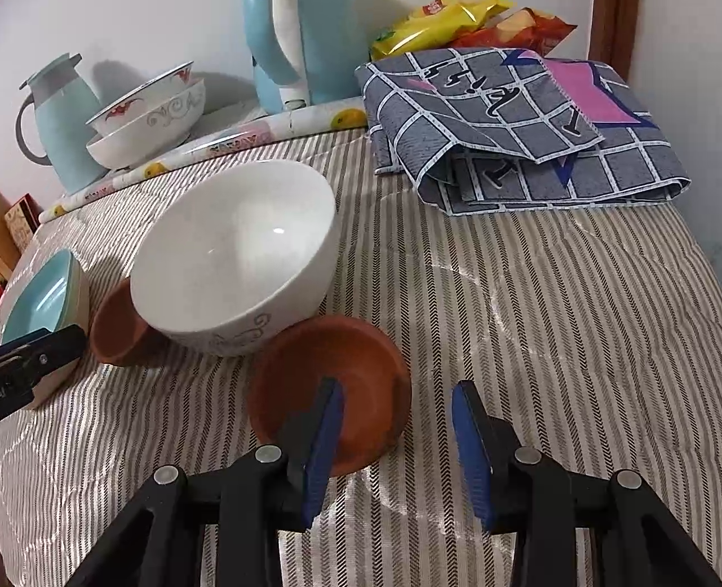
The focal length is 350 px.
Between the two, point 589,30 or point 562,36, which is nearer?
point 562,36

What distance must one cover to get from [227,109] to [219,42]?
0.378 ft

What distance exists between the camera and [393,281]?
205mm

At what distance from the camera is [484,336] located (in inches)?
6.86

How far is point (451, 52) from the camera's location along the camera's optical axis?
0.833ft

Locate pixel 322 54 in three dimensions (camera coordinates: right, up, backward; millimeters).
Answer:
(-48, 251, -302)

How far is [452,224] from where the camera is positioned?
22.5 cm

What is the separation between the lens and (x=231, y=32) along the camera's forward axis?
38.5 cm

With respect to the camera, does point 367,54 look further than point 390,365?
Yes

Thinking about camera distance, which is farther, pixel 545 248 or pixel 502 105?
pixel 502 105

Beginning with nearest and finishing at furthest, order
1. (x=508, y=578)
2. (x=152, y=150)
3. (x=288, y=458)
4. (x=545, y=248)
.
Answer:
1. (x=288, y=458)
2. (x=508, y=578)
3. (x=545, y=248)
4. (x=152, y=150)

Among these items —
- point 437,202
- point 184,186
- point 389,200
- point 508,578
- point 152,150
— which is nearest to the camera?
point 508,578

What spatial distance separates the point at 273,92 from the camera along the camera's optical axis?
1.102 feet

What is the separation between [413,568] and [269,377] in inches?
4.12

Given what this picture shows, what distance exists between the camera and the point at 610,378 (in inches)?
5.74

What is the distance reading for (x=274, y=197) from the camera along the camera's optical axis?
20.5 centimetres

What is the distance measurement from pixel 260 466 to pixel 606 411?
6.36 inches

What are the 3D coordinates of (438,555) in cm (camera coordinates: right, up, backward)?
(3.0, -11.2, -11.5)

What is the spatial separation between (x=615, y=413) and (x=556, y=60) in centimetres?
30.8

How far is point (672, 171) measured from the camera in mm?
178

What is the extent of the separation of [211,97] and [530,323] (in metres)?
0.567

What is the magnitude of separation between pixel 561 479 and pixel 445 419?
0.317ft

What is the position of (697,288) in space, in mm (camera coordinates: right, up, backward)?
(237, 5, -159)
